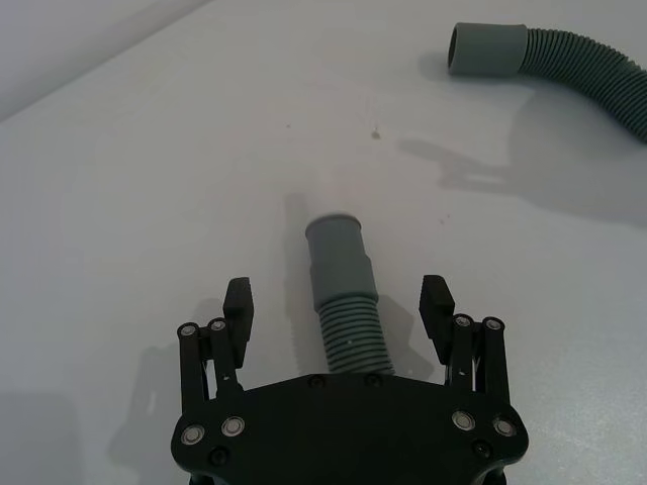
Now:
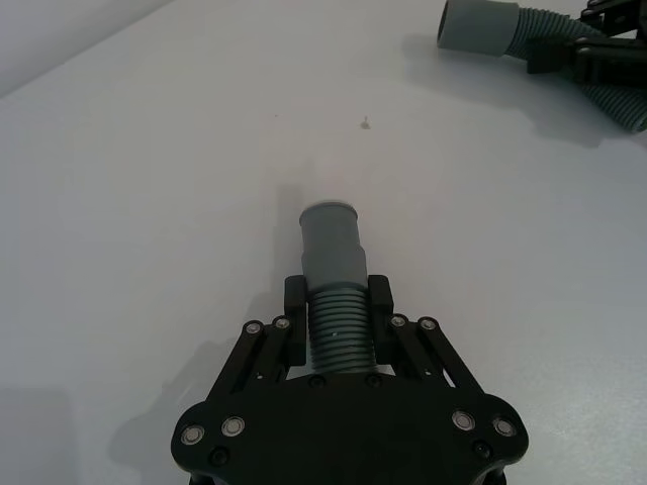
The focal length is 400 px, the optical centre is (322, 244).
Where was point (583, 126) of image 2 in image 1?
[591, 135]
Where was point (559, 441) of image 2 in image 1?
[570, 446]
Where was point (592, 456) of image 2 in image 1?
[604, 462]
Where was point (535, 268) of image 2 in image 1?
[544, 275]
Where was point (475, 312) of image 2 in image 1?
hidden
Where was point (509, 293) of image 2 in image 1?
[518, 300]
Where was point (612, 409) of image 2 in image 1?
[623, 416]
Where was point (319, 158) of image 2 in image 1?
[331, 168]
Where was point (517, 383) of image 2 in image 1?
[527, 389]
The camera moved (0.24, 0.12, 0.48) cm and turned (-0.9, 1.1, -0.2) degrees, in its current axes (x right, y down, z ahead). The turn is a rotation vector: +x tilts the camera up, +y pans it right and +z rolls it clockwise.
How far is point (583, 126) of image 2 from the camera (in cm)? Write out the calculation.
Same point in image 1: (591, 135)
Lens distortion: small
Corrected for the turn = (591, 135) rotated by (0.9, -1.1, 0.2) degrees = (582, 131)
Parallax in y = 131 - 126 = 5 px, too small to triangulate
Estimated depth: about 21.9 cm
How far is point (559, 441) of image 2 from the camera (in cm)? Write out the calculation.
Same point in image 1: (570, 446)
Lens distortion: small
Corrected for the turn = (570, 446) rotated by (0.9, -1.1, 0.2) degrees = (557, 437)
Parallax in y = 437 - 441 = -4 px, too small to triangulate
Estimated depth: about 14.5 cm
